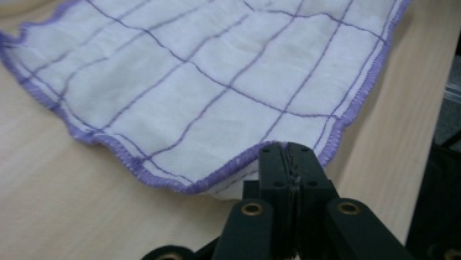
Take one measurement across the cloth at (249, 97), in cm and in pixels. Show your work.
Real size ≈ 22.6 cm
Opposite edges: (35, 97), (365, 97)
Size in the image = 365 - 35 = 330 px
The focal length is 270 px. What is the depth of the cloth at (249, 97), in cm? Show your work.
Distance from the camera = focal length · real size / size in the image = 270 · 22.6 / 330 = 18.5 cm
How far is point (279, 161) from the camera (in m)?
0.09
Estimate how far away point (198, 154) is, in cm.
16.0
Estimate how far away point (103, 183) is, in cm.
14.7
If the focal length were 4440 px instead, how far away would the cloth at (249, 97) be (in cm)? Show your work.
Distance from the camera = focal length · real size / size in the image = 4440 · 22.6 / 330 = 304.1 cm
